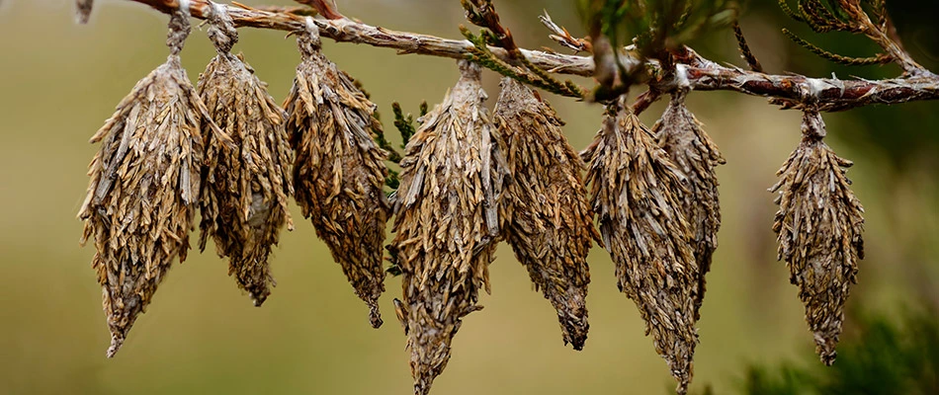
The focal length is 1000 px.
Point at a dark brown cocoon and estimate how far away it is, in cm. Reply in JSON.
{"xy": [338, 170], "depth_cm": 13.3}
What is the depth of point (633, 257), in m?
0.141
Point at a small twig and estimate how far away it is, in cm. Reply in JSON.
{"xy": [836, 56], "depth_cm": 16.7}
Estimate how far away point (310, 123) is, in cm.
13.4
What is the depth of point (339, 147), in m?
0.134
